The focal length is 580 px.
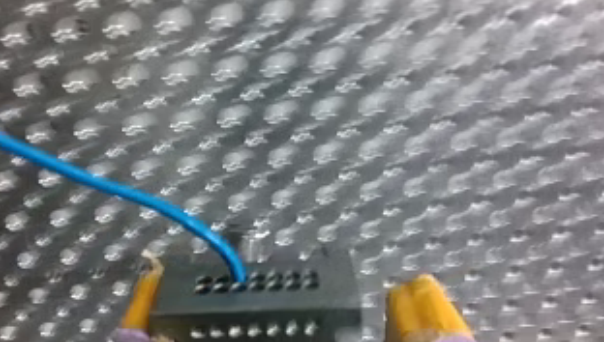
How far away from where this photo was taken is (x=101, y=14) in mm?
227

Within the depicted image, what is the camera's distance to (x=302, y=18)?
0.233 metres

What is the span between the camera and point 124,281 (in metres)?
0.273

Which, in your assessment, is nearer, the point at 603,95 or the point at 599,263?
the point at 603,95

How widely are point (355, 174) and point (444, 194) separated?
42 mm

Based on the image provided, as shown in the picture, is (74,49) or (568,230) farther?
(568,230)

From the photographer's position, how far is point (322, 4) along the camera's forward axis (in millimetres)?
231

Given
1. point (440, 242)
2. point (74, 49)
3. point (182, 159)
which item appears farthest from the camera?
point (440, 242)

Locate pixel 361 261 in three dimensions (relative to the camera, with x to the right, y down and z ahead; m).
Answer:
(0.028, 0.044, 0.279)

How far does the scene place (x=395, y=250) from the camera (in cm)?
27.7

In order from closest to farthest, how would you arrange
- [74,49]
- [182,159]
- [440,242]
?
1. [74,49]
2. [182,159]
3. [440,242]

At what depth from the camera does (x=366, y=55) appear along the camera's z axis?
0.240 m

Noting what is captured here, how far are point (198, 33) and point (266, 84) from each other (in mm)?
33

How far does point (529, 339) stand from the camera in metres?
0.302

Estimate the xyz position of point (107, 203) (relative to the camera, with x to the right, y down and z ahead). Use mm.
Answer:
(-87, 15, 258)

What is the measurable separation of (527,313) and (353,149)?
0.131m

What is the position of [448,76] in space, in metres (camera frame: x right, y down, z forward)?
(0.060, -0.039, 0.245)

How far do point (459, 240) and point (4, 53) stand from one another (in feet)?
0.697

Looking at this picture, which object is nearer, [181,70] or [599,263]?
[181,70]

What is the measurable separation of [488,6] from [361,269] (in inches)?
5.06

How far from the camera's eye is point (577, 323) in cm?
30.1

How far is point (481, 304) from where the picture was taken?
29.2 centimetres
